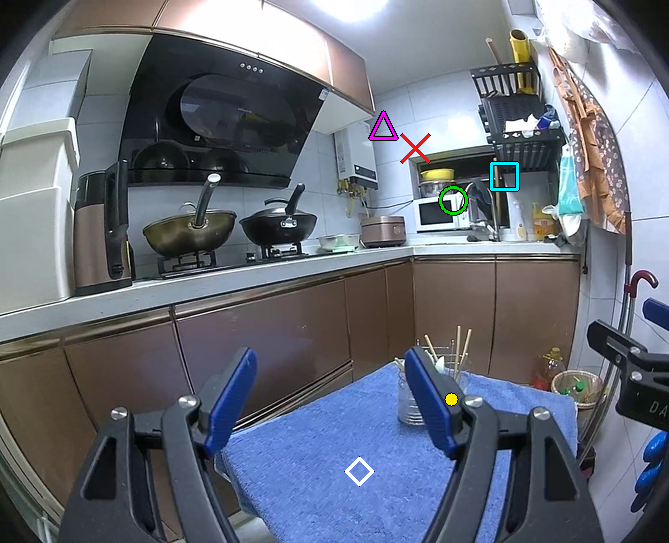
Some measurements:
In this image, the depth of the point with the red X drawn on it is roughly 170.5 cm.
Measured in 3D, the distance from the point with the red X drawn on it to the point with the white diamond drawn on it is 200.4 cm.
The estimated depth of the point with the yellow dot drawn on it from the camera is 7.8 cm.
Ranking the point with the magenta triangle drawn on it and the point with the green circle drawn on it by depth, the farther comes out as the point with the magenta triangle drawn on it.
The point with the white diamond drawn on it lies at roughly 35.0 cm from the camera.
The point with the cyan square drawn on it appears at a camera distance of 131.9 cm.
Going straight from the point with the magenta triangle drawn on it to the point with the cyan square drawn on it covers 106.5 cm.
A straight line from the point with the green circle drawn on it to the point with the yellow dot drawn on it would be 179.3 cm long.
